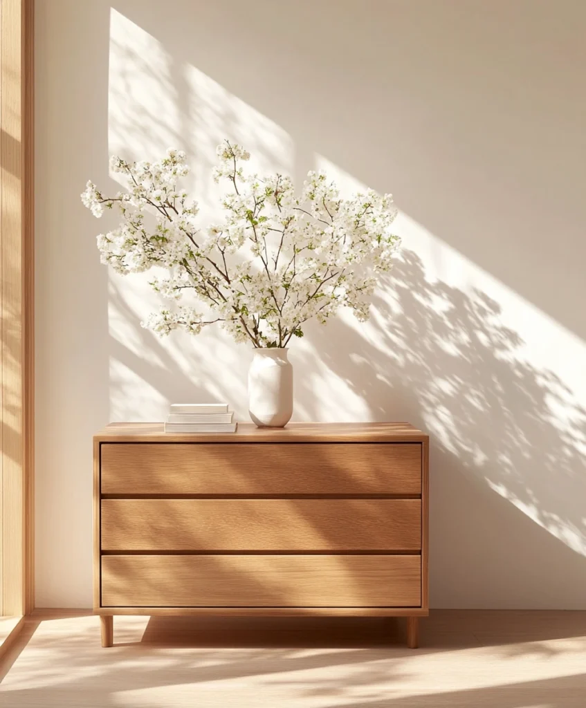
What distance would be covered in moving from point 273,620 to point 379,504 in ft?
2.31

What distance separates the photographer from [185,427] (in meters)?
2.48

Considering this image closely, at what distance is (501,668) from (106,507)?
1375mm

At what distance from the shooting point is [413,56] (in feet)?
9.44

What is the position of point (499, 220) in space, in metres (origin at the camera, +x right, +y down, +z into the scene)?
(0.82, -0.53, 2.90)

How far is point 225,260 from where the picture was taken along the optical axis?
9.34 feet

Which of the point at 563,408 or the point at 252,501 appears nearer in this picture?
the point at 252,501

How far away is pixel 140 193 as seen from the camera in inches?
100

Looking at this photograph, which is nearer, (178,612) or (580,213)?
(178,612)

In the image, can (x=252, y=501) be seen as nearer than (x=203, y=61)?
Yes

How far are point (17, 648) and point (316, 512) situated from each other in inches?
44.3

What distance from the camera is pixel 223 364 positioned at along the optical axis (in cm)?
291

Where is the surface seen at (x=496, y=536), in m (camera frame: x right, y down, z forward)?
(0.81, 0.72, 2.91)

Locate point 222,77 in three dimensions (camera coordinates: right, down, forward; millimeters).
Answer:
(-277, -1087, 2883)

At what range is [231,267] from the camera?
9.52 feet

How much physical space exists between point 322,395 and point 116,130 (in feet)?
4.34

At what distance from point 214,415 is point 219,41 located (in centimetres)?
148

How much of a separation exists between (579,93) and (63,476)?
2.53m

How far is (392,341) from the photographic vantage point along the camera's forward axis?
9.56ft

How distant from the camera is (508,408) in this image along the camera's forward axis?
293cm

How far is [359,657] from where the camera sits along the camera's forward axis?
2.42 m
